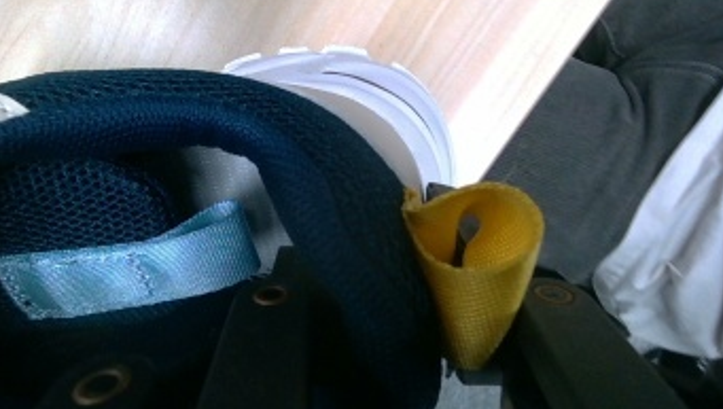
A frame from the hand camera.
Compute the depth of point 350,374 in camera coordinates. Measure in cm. 7.8
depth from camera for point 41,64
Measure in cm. 22.7
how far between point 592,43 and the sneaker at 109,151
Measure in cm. 49.0
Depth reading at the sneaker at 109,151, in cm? 7.6
